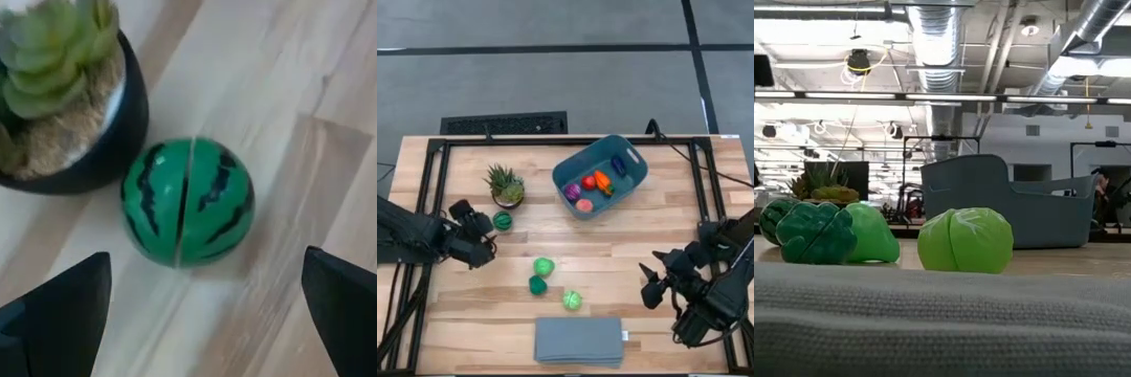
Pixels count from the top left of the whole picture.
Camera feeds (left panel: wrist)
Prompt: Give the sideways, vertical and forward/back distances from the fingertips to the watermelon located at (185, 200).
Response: Go 0.4 centimetres left, 0.8 centimetres up and 3.8 centimetres forward.

